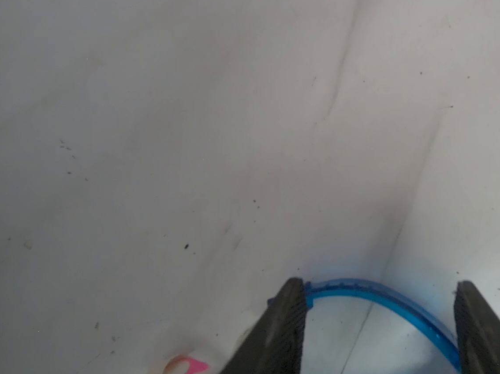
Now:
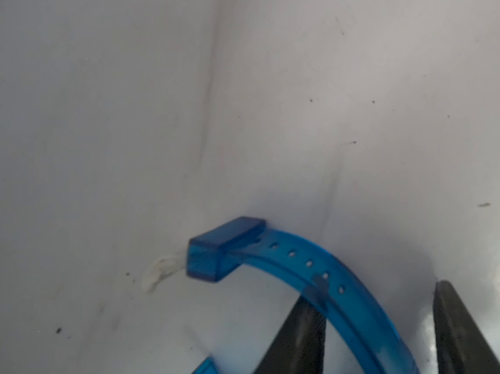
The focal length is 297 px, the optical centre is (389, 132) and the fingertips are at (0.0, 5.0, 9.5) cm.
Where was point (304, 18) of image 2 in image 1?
[421, 14]
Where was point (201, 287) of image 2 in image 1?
[311, 215]
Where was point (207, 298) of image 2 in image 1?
[313, 225]
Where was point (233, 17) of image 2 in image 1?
[367, 10]
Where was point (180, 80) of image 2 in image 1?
[321, 51]
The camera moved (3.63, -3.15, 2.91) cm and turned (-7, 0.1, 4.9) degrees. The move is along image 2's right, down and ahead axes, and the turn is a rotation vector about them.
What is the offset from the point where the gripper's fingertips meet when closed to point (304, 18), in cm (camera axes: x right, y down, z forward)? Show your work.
In image 1: (421, 14)
Lens distortion: small
With the camera's turn undone = (421, 14) rotated by (7, -0.1, -4.9) degrees = (410, -33)
Shift in x = 410 - 304 = 106 px
Pixels from centre = 410 - 389 = 21 px
Depth = (focal length * move right - pixels from centre * move ahead) / shift = (297 * 3.63 - 21 * 2.91) / 106 = (1078.11 - 61.11) / 106 = 1017 / 106 = 9.6 cm
Right of the camera ≈ -2.7 cm
Down from the camera ≈ -3.5 cm
Offset = (right, down, depth) - fingertips = (-2.7, -3.5, 9.6) - (0.0, 5.0, 9.5) = (-2.7, -8.5, 0.1) cm
If I closed now, would that point be between the fingertips? no
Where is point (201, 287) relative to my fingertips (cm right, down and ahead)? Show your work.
In image 1: (311, 215)
Lens distortion: small
With the camera's turn undone = (311, 215) rotated by (7, -0.1, -4.9) degrees = (318, 183)
Shift in x = 318 - 201 = 117 px
Pixels from centre = 318 - 389 = -71 px
Depth = (focal length * move right - pixels from centre * move ahead) / shift = (297 * 3.63 - (-71) * 2.91) / 117 = (1078.11 - (-206.61)) / 117 = 1284.72 / 117 = 11.0 cm
Right of the camera ≈ -7.0 cm
Down from the camera ≈ 5.4 cm
Offset = (right, down, depth) - fingertips = (-7.0, 5.4, 11.0) - (0.0, 5.0, 9.5) = (-7.0, 0.4, 1.5) cm
If I closed now, would that point be between the fingertips? no
